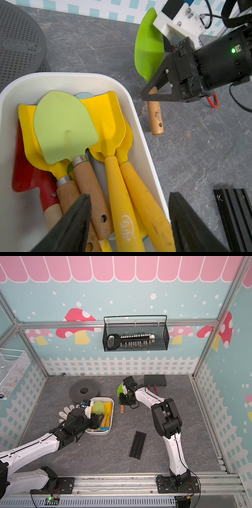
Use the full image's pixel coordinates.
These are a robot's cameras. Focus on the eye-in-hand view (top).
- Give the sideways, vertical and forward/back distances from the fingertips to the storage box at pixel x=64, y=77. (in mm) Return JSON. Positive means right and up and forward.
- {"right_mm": -87, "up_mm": 52, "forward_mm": 136}
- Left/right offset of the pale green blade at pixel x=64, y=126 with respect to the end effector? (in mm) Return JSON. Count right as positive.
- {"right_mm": -87}
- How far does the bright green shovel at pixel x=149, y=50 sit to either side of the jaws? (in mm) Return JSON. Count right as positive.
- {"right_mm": 38}
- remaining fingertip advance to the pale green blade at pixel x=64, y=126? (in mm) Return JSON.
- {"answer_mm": 107}
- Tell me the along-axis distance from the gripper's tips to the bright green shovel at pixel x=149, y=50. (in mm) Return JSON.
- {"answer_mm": 216}
